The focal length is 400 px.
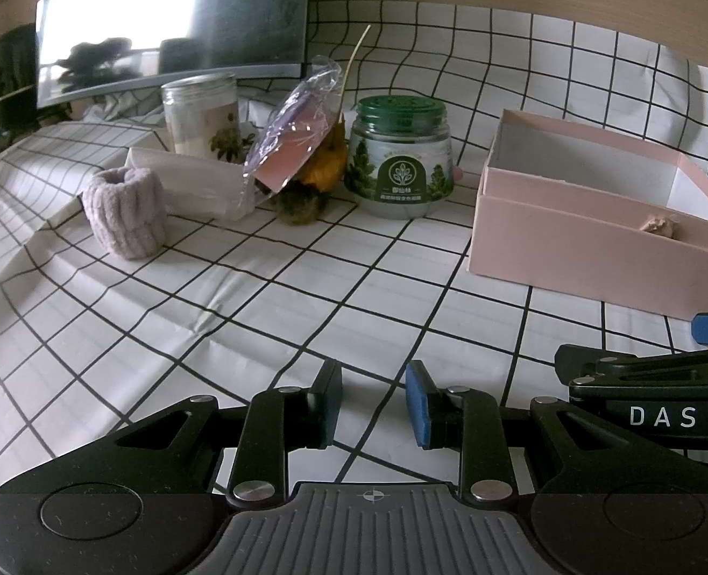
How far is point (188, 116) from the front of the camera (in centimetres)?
31.1

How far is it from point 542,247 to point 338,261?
0.12 metres

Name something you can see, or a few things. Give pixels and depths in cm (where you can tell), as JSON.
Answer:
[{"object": "wrapped bouquet", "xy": [295, 148], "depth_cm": 24.7}, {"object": "lilac knitted cuff", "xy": [124, 212], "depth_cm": 21.7}, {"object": "white tray", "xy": [192, 180], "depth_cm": 27.0}, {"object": "green-lidded jar", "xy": [400, 158], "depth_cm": 25.4}, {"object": "clear jar", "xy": [200, 118]}]

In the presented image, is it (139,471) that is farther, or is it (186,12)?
(186,12)

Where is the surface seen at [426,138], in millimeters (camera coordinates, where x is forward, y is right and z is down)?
(249, 48, -99)

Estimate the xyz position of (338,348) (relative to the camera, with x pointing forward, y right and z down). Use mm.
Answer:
(182, -7, 28)

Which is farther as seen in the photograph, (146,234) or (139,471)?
(146,234)

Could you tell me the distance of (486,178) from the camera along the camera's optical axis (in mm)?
200

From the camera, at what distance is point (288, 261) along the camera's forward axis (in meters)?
0.24

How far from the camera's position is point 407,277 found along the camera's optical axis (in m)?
0.23

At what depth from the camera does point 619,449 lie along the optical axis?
62 mm

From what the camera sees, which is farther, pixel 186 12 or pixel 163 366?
pixel 186 12

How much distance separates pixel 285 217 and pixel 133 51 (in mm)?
424

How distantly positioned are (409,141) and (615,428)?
221 mm

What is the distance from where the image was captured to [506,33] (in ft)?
1.15

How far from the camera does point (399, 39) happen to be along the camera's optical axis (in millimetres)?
415

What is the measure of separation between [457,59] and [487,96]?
6.5 centimetres

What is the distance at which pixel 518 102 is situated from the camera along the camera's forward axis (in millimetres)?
360
